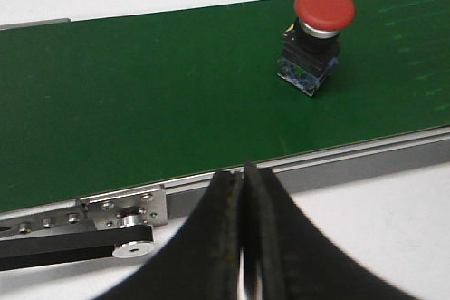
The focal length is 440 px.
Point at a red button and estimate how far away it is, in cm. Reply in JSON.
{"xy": [323, 7], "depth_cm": 27.2}
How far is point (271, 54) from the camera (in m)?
0.354
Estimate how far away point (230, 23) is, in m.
0.369
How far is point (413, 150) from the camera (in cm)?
34.6
